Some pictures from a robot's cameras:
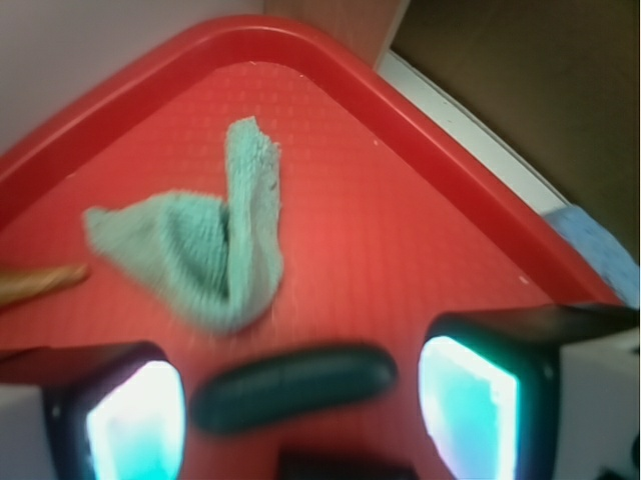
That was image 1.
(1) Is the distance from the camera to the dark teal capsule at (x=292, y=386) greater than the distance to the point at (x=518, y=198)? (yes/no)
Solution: No
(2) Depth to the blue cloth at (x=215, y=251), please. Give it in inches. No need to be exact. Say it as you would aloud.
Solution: Four inches
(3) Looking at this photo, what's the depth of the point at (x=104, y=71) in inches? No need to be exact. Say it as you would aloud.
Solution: Six inches
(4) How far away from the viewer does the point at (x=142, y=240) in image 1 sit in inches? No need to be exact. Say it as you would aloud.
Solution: Four inches
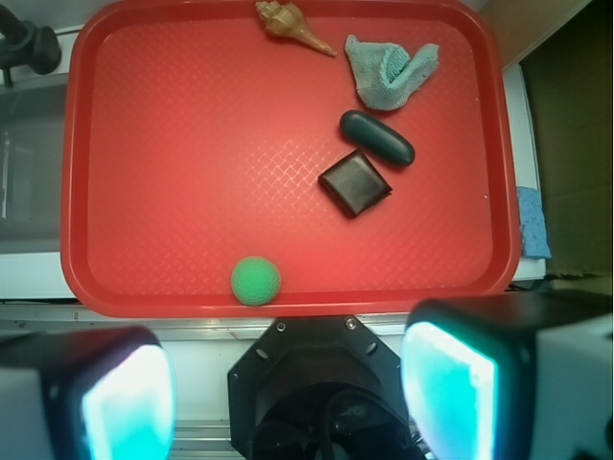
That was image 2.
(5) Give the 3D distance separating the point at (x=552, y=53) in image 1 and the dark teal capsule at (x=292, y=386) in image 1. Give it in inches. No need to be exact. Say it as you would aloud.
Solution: Seven inches
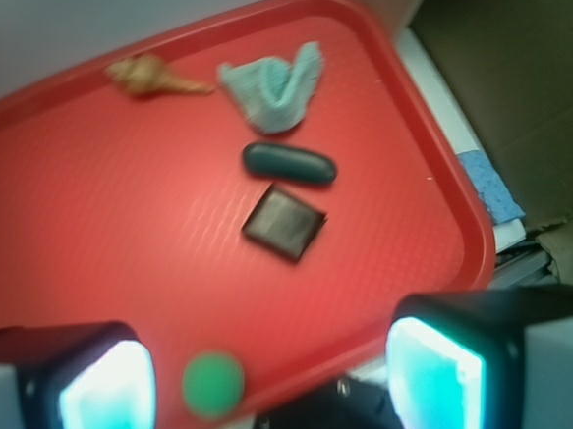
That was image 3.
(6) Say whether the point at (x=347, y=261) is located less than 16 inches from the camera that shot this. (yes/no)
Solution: Yes
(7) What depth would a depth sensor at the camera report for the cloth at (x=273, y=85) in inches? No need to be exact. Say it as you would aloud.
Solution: Nine inches
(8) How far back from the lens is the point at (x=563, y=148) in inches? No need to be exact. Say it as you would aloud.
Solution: Nine inches
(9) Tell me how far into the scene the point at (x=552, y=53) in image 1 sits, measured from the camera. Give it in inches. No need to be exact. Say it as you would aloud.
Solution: Five inches
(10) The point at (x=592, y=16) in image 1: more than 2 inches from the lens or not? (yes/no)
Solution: Yes
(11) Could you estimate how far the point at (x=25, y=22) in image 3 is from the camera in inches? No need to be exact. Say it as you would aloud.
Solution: Eight inches
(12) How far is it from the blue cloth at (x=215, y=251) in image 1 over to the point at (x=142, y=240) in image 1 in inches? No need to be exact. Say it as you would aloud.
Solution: One inch
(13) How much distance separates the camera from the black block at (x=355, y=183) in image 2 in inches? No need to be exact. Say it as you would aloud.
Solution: Eleven inches
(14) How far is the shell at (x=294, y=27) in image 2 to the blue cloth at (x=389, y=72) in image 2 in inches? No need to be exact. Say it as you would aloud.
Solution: Four inches
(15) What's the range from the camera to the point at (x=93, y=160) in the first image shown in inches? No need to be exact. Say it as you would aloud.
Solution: Six inches
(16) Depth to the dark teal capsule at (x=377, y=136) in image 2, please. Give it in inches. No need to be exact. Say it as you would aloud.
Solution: Eleven inches
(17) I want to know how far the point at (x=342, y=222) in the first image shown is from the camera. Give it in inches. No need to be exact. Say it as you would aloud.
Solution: Six inches
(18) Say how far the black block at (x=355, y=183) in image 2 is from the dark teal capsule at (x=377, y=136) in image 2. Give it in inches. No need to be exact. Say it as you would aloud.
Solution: Two inches
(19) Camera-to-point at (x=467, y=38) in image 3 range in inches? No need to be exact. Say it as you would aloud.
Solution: Ten inches
